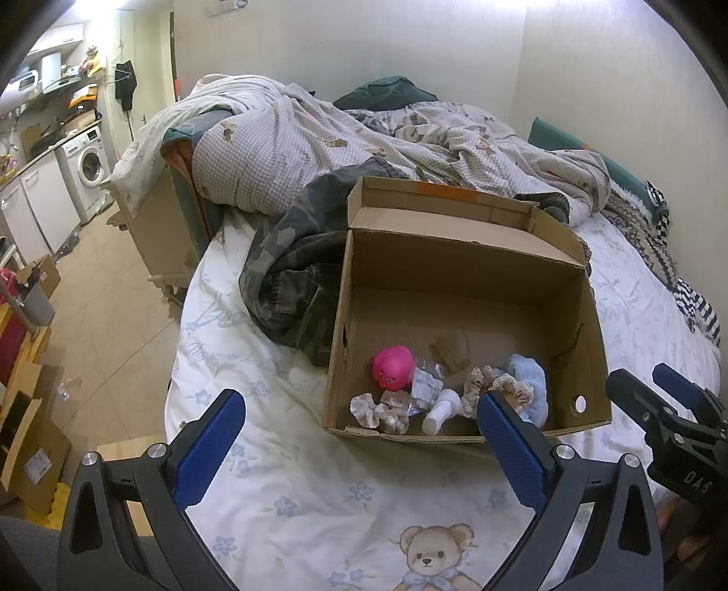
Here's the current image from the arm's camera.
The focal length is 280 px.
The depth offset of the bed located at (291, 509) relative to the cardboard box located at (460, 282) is -11.2 cm.
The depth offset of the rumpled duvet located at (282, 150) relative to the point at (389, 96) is -66.9 cm.
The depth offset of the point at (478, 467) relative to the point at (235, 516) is 4.7 cm.
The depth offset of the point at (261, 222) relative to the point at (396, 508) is 26.9 cm.
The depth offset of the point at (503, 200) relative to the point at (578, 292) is 12.8 cm.
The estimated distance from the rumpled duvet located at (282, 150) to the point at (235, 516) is 53.8 cm.
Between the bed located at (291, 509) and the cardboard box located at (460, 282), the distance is 30.4 cm.
